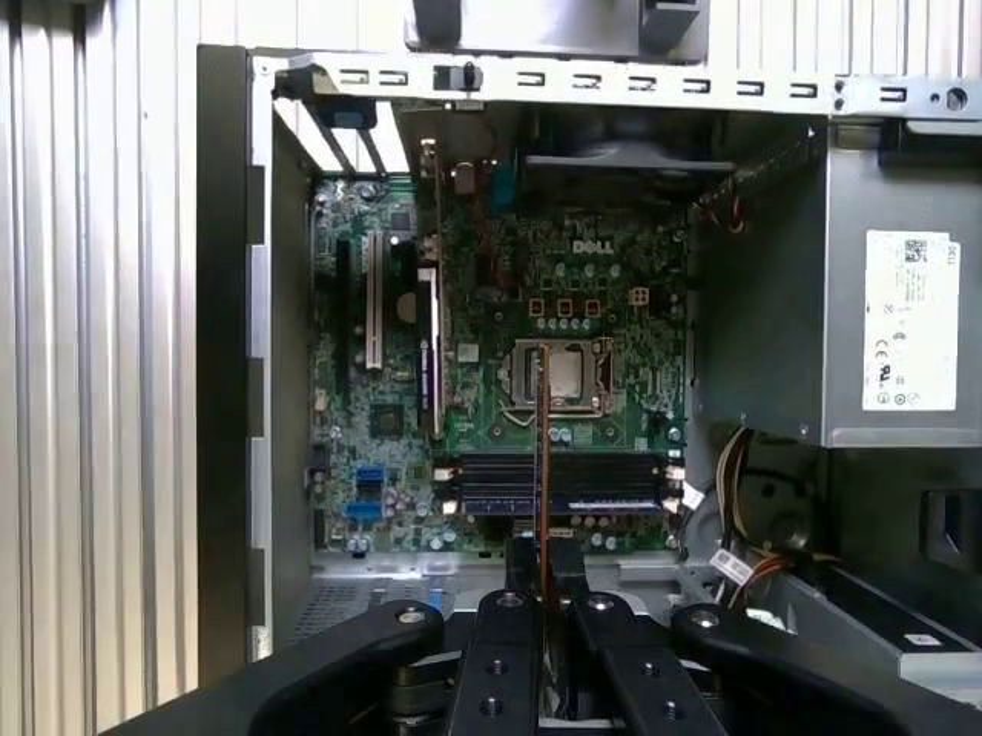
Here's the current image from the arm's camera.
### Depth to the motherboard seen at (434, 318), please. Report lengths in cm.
32.5 cm

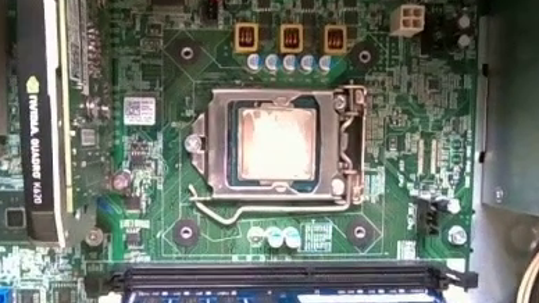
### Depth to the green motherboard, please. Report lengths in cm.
22.8 cm

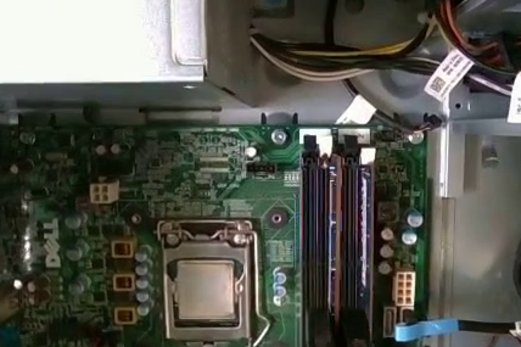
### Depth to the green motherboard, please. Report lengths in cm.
25.7 cm

